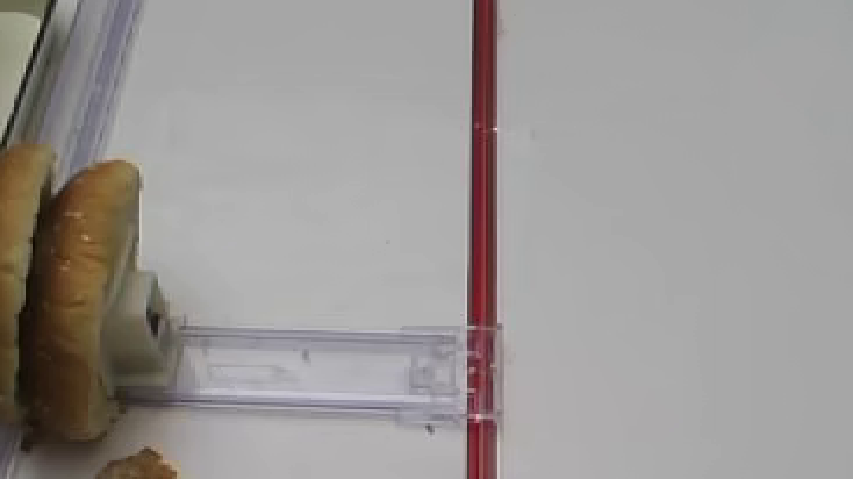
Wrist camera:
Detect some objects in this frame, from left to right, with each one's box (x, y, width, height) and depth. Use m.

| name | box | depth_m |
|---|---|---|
| bread bun | [23, 160, 119, 282] | 0.339 |
| clear plastic rail | [119, 323, 378, 100] | 0.402 |

